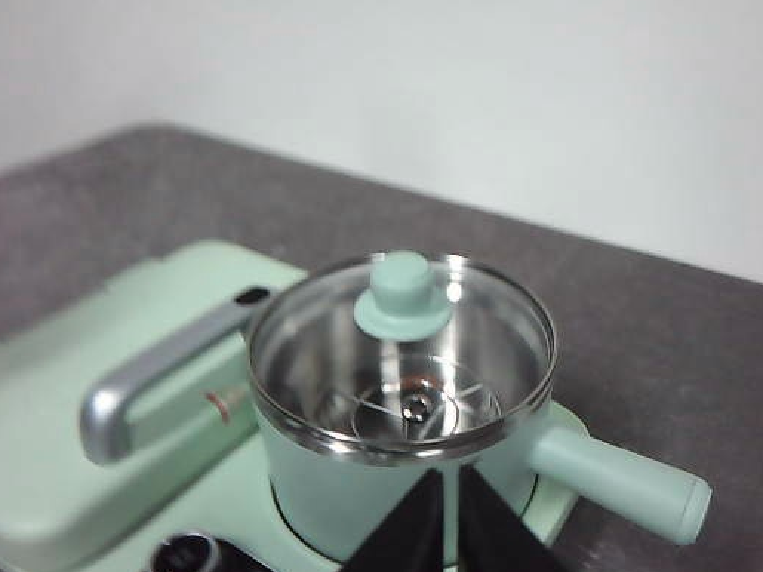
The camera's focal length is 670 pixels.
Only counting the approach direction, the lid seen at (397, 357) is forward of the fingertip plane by 27.1 cm.
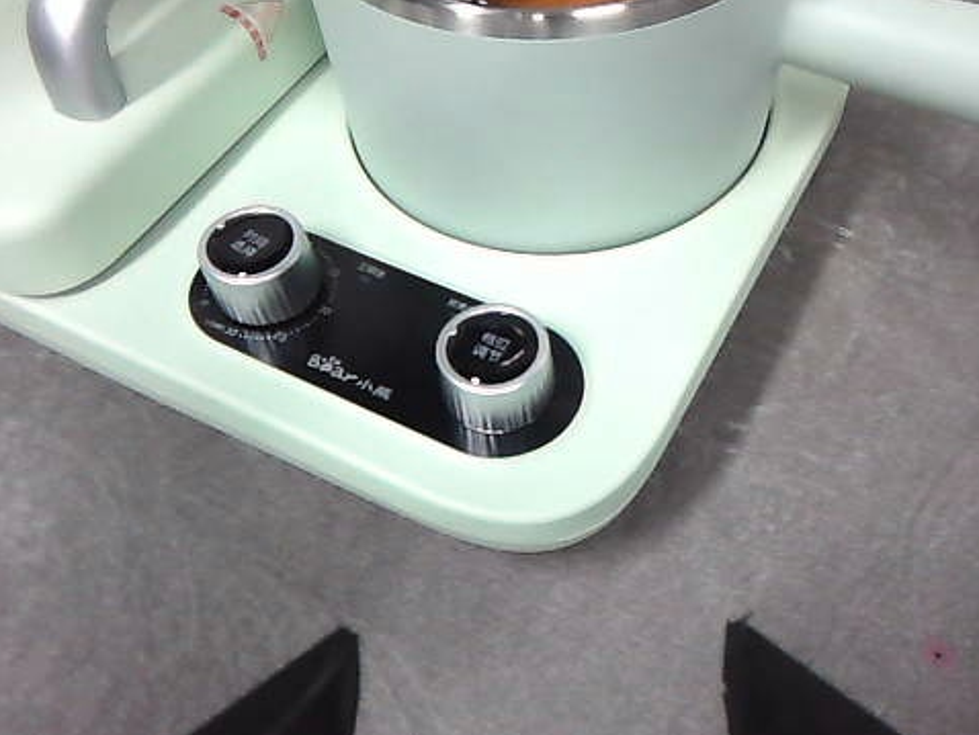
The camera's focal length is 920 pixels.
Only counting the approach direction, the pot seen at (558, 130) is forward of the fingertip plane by 17.4 cm.
